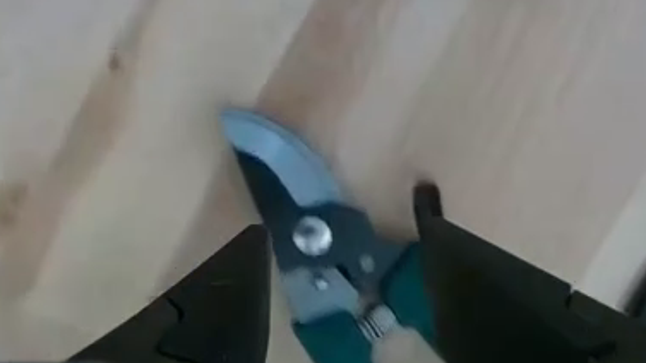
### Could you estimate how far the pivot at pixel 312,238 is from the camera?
Close to 183 millimeters.

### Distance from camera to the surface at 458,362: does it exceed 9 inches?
no

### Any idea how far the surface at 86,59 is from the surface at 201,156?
Around 47 millimeters, point to point.

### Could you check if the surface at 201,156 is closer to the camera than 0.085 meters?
no

